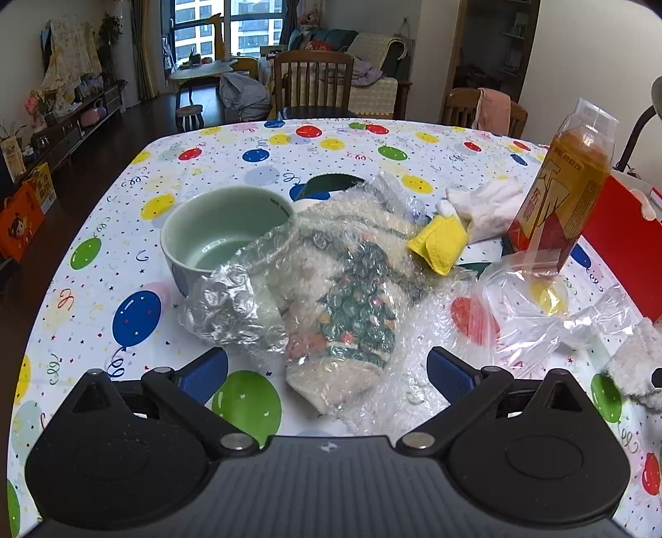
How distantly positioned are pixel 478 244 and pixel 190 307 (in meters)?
0.270

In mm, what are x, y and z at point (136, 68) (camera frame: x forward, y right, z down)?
(2871, -2577, -2773)

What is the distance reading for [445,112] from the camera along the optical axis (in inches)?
35.13

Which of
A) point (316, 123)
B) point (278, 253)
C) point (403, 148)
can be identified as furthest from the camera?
point (316, 123)

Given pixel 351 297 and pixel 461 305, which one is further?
pixel 461 305

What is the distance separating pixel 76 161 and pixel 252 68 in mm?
2303

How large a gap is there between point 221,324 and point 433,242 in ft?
0.577

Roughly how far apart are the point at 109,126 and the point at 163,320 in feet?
12.465

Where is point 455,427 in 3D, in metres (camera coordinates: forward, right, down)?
(0.061, 0.029, 0.035)

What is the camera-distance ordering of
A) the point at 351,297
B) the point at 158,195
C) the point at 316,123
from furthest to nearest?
the point at 316,123 > the point at 158,195 > the point at 351,297

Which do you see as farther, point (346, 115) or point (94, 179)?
point (94, 179)

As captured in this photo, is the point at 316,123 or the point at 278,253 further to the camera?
the point at 316,123

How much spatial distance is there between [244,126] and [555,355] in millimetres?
543

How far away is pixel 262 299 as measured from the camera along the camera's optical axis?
0.488 feet

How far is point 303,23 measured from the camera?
319.9 cm

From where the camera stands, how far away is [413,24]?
4.818ft

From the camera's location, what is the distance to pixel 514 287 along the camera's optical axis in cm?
24.8

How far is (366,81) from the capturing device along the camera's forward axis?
1.543 m

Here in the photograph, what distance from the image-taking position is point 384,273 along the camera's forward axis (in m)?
0.215

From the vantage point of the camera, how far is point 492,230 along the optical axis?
28.8cm

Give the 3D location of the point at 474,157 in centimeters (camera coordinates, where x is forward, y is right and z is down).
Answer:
(45.7, 24.8, -20.0)

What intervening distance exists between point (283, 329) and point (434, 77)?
221.3 centimetres

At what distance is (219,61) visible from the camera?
283.6 cm
